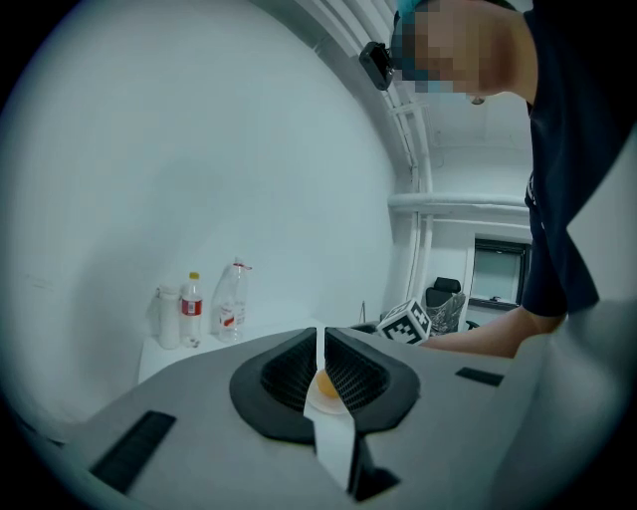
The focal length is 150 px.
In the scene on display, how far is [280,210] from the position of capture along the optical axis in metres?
0.69

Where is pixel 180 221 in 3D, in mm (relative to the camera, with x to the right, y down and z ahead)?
(-447, -104, 376)

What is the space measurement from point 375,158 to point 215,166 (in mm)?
1622

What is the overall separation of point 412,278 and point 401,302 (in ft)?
1.18

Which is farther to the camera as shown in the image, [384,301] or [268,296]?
[384,301]

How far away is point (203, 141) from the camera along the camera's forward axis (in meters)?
0.38

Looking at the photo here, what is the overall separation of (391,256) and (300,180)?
1.89 meters

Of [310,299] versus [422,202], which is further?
[422,202]

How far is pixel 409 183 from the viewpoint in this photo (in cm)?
198.8

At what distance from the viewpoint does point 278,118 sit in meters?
0.58

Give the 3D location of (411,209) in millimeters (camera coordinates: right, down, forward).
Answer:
(1243, -598, 1804)

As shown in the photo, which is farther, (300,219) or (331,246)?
(331,246)

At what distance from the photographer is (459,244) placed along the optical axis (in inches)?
63.41

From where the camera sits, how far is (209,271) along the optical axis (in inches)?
18.28

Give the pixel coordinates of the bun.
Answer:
[326,384]

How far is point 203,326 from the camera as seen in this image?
44.9 centimetres

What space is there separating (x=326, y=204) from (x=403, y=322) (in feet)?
2.80

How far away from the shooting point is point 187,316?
0.35 metres
